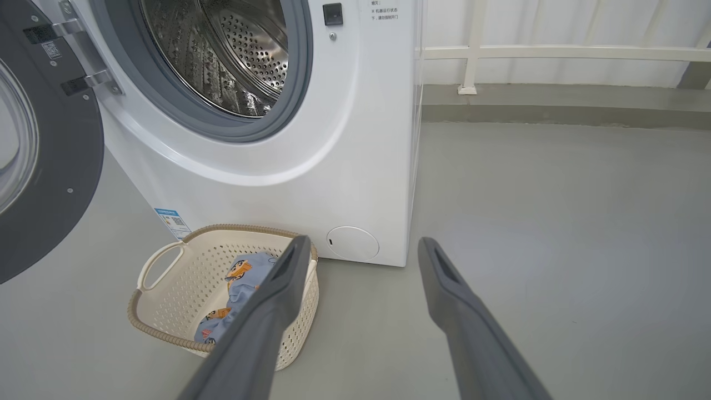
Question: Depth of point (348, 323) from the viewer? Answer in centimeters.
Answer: Looks like 49.6 centimeters.

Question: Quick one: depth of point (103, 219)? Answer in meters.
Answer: About 0.818 meters.

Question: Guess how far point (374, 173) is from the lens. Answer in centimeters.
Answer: It's 41.4 centimeters away.

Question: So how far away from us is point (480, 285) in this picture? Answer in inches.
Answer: The depth is 20.7 inches.

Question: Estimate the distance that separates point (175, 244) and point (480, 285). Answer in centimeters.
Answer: Just about 57.4 centimeters.

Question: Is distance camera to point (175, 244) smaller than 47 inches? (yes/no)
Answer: Yes.

